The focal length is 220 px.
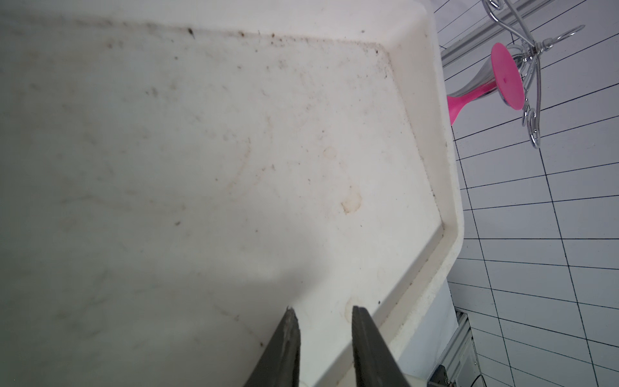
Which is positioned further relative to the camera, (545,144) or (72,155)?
(545,144)

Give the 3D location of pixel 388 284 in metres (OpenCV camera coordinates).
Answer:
(0.044, 0.055, 0.141)

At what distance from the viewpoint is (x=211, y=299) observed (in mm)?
80

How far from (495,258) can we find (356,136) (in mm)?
676

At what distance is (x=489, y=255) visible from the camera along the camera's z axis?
0.604 metres

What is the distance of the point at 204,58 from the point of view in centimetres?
8.6

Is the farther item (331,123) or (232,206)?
(331,123)

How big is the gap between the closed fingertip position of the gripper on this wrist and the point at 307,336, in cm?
1.6

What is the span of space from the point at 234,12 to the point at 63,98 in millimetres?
65

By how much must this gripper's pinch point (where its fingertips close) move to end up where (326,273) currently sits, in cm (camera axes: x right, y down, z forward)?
(0.3, -1.2, 1.8)

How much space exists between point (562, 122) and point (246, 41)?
654 millimetres

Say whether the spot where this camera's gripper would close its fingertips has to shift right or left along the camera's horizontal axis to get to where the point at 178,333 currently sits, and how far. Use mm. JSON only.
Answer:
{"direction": "left", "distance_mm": 48}

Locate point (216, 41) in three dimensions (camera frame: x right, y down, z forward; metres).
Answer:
(-0.043, -0.059, 0.089)

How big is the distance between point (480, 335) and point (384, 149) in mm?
806

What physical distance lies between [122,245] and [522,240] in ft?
2.447

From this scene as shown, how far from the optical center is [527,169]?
0.509m

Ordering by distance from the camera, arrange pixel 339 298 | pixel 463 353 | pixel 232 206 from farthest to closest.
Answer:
pixel 463 353 > pixel 339 298 > pixel 232 206

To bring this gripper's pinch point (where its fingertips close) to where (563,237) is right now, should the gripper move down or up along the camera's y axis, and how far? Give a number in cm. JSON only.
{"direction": "down", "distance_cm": 4.0}

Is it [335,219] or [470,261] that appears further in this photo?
[470,261]

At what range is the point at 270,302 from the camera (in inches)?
3.70

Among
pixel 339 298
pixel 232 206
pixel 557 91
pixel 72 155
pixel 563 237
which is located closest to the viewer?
pixel 72 155

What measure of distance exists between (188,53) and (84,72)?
0.032m

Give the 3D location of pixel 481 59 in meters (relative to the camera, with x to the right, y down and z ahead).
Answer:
(0.397, -0.312, 0.533)

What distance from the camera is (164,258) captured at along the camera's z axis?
0.238ft

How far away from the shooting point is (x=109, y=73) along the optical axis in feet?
0.223

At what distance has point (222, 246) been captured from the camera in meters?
0.085

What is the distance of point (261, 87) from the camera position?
0.100 m
